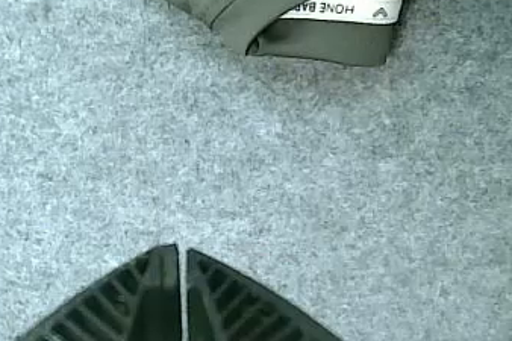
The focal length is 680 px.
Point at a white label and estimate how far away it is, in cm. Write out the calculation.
Position in the image: (334, 6)
Edge pixels: (294, 9), (400, 9)
Size in the image = 400 − 294 = 106 px
True size ≈ 3.9 cm
Distance from the camera = focal length × true size ÷ size in the image = 680 × 3.9 ÷ 106 = 25.0 cm
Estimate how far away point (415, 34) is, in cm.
26.8
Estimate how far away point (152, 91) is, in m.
0.308
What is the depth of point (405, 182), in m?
0.273
